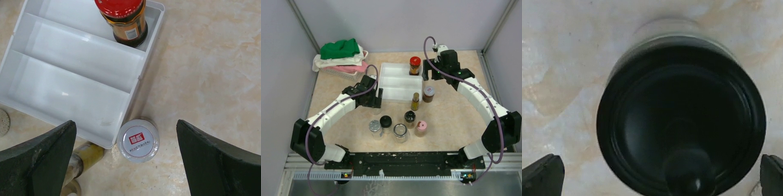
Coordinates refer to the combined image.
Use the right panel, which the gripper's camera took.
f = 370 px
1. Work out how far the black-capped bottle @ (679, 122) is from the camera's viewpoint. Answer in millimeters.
Maybe 127 millimeters.
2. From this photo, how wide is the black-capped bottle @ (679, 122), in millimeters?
It measures about 63 millimeters.
